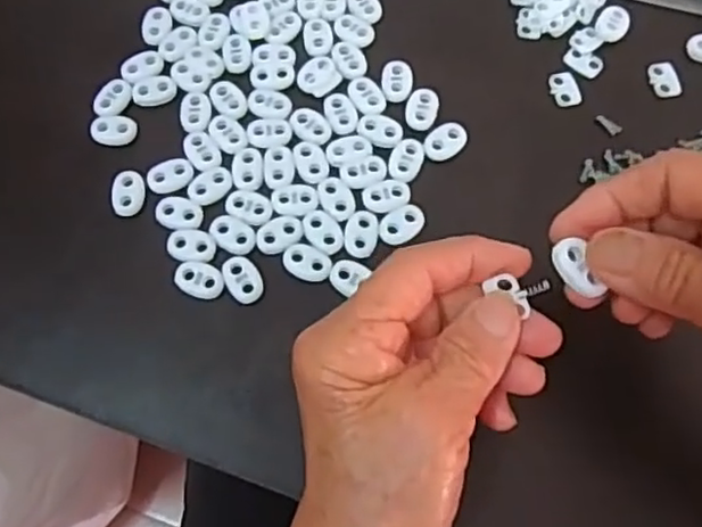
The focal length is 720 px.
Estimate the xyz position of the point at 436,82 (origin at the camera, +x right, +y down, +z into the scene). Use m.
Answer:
(0.043, -0.093, 0.364)

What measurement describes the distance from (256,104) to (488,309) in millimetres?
166

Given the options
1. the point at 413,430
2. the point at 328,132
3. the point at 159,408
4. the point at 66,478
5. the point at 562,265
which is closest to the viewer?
the point at 413,430

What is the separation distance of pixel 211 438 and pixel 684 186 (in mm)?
207

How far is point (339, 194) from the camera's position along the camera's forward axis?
1.124 ft

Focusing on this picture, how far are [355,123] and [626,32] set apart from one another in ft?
0.493

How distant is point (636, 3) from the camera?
38.2 cm

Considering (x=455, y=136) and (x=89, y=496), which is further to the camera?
(x=89, y=496)

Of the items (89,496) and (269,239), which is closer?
(269,239)

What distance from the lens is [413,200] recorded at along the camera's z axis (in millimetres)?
344

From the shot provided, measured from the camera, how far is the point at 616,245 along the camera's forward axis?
0.256 metres

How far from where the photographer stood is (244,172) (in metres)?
0.344

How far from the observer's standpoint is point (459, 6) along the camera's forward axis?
15.03 inches

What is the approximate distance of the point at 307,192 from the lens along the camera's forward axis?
342mm

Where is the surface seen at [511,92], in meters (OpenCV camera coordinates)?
(0.080, -0.087, 0.366)

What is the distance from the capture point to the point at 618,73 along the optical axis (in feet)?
1.222

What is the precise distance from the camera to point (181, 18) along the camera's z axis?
37.0cm

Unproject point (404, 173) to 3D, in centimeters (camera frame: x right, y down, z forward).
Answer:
(2.5, -4.4, 34.7)

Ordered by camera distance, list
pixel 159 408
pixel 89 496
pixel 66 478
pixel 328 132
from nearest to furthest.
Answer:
1. pixel 159 408
2. pixel 328 132
3. pixel 66 478
4. pixel 89 496

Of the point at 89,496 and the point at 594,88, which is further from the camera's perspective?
the point at 89,496

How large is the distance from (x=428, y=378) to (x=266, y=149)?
158 mm

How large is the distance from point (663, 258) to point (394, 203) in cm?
12.6

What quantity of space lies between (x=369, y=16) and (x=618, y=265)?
7.62 inches
